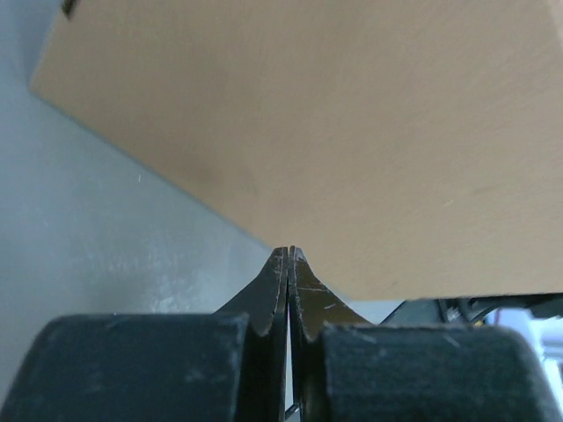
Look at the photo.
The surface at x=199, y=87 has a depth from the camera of 127 mm.
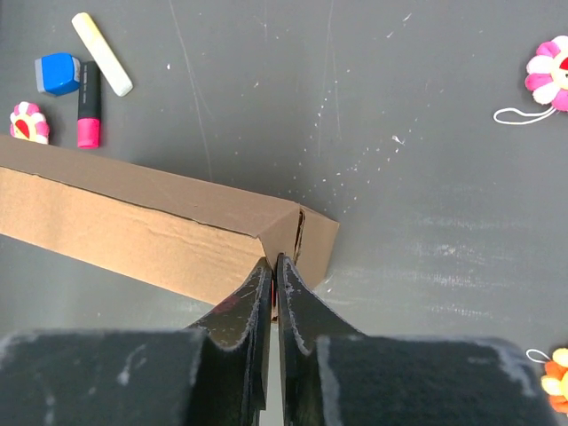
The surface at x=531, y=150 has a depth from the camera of 312 mm.
